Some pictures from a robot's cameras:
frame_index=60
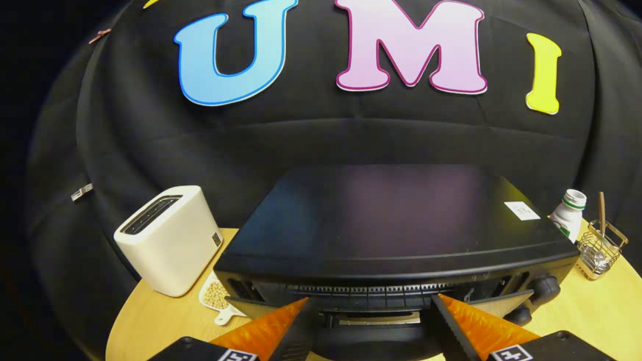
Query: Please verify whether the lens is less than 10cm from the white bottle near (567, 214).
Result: nope
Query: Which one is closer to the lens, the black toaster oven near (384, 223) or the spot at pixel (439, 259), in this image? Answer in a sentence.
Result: Of the black toaster oven near (384, 223) and the spot at pixel (439, 259), the shallower in depth is the spot at pixel (439, 259).
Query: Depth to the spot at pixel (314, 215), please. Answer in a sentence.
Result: Looking through the camera, the spot at pixel (314, 215) is about 23.2cm away.
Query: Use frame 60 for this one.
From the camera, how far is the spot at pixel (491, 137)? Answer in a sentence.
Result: The z-distance from the camera to the spot at pixel (491, 137) is 50.5cm.
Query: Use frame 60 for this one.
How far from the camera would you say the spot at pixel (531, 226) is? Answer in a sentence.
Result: The spot at pixel (531, 226) lies at roughly 15.6cm from the camera.
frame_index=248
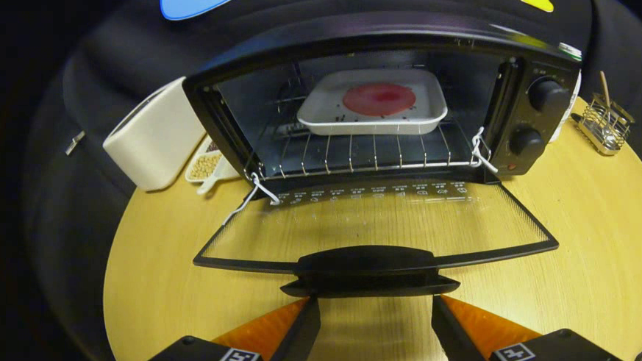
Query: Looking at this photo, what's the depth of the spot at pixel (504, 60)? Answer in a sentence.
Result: Measured from the camera, the spot at pixel (504, 60) is 13.1cm away.
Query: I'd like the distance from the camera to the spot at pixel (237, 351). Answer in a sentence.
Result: From the viewpoint of this photo, the spot at pixel (237, 351) is 7.0cm away.
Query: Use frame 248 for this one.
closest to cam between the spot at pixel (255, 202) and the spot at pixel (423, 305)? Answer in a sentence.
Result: Depth-wise, of the spot at pixel (255, 202) and the spot at pixel (423, 305), the nearer is the spot at pixel (423, 305).
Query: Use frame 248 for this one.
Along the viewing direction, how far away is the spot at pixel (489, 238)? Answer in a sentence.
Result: The camera's distance to the spot at pixel (489, 238) comes out to 19.9cm.
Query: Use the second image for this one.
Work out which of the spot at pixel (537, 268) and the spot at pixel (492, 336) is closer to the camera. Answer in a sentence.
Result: Of the two, the spot at pixel (537, 268) and the spot at pixel (492, 336), the one nearest the camera is the spot at pixel (492, 336).
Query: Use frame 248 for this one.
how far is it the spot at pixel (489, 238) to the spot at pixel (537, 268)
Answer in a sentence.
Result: The direct distance between the spot at pixel (489, 238) and the spot at pixel (537, 268) works out to 7.0cm.
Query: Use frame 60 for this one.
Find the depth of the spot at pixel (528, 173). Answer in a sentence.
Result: Measured from the camera, the spot at pixel (528, 173) is 53.0cm away.
